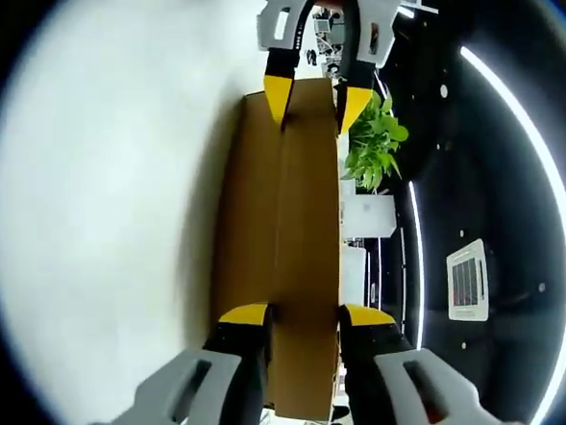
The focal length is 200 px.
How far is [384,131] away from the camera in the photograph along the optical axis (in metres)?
0.566

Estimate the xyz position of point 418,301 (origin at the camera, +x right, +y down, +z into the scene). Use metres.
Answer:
(2.783, 1.869, 3.231)

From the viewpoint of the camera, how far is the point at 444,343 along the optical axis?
1.857 m

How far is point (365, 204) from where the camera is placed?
5408 mm

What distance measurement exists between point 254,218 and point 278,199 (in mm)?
21

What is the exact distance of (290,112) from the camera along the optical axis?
16.2cm

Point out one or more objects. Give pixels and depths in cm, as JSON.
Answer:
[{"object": "green leafy potted plant", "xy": [372, 151], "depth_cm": 60.9}]

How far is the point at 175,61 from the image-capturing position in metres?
0.094

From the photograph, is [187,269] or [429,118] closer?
[187,269]

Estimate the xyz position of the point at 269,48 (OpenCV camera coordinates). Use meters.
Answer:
(-0.012, -0.114, 0.107)

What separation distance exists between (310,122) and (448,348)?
3.551 meters

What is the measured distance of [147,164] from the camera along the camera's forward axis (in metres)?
0.091

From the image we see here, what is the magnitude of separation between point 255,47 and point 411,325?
16.130 feet

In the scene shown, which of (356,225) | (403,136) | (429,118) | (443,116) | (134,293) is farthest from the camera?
(356,225)

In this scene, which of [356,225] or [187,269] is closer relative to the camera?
[187,269]

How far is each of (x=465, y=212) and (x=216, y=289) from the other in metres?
3.124

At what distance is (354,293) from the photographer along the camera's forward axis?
3.405ft

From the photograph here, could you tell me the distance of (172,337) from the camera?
0.319ft
